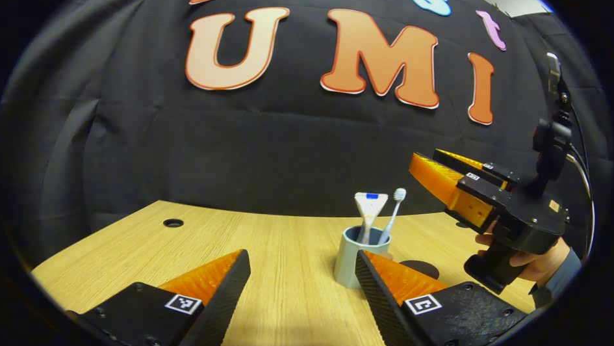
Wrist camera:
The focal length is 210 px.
**What distance is the point at (x=322, y=160) from the camera at (millimeters)? Leave out the unit.**
582

**What distance is the point at (x=441, y=294) from the camera at (millimeters)? Leave out the unit.**
68

**What distance is the point at (x=179, y=297) from the camera at (millimeters)? Leave out the unit.**
66

**What distance is the point at (x=215, y=247) from the camera at (millimeters)? Leave out the unit.**
380

**What distance is the point at (x=343, y=101) from the camera at (millimeters)? Leave out the unit.**
536

